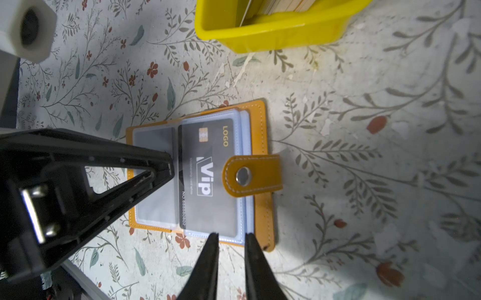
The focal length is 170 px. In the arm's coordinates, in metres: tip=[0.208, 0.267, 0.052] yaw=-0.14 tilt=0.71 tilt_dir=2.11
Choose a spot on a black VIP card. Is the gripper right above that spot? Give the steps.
Black VIP card: pixel (208, 206)
Where the gripper would land: (251, 223)
Offset right in the image ≈ -0.036 m
Offset up in the image ≈ 0.008 m
Image right, in the arm's axes = (cos(yaw), sin(yaw)) = (cos(-0.14), sin(-0.14)) = (0.990, -0.140)
Image up, in the arm's axes = (-sin(yaw), cos(yaw)) = (0.140, 0.990)
Move = offset right × image right + offset up × image up = -0.036 × (0.990, -0.140) + 0.008 × (0.140, 0.990) = (-0.035, 0.013) m
New position = tip + move = (0.208, 0.267) + (-0.035, 0.013) = (0.173, 0.280) m
Length of the move = √((-0.035)² + 0.013²) = 0.037 m
Lined up (within 0.02 m)? 0.037 ≥ 0.02, so no
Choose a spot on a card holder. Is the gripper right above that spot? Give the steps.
Card holder: pixel (254, 107)
Where the gripper would land: (251, 223)
Offset right in the image ≈ 0.003 m
Offset up in the image ≈ 0.080 m
Image right, in the arm's axes = (cos(yaw), sin(yaw)) = (cos(-0.14), sin(-0.14)) = (0.990, -0.140)
Image up, in the arm's axes = (-sin(yaw), cos(yaw)) = (0.140, 0.990)
Move = offset right × image right + offset up × image up = 0.003 × (0.990, -0.140) + 0.080 × (0.140, 0.990) = (0.014, 0.079) m
New position = tip + move = (0.208, 0.267) + (0.014, 0.079) = (0.222, 0.346) m
Length of the move = √(0.014² + 0.079²) = 0.080 m
Lined up (within 0.02 m)? 0.080 ≥ 0.02, so no
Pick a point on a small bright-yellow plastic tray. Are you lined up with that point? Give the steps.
Small bright-yellow plastic tray: pixel (281, 30)
Where the gripper would land: (251, 223)
Offset right in the image ≈ 0.029 m
Offset up in the image ≈ 0.106 m
Image right, in the arm's axes = (cos(yaw), sin(yaw)) = (cos(-0.14), sin(-0.14)) = (0.990, -0.140)
Image up, in the arm's axes = (-sin(yaw), cos(yaw)) = (0.140, 0.990)
Move = offset right × image right + offset up × image up = 0.029 × (0.990, -0.140) + 0.106 × (0.140, 0.990) = (0.044, 0.101) m
New position = tip + move = (0.208, 0.267) + (0.044, 0.101) = (0.252, 0.368) m
Length of the move = √(0.044² + 0.101²) = 0.110 m
Lined up (within 0.02 m)? 0.110 ≥ 0.02, so no
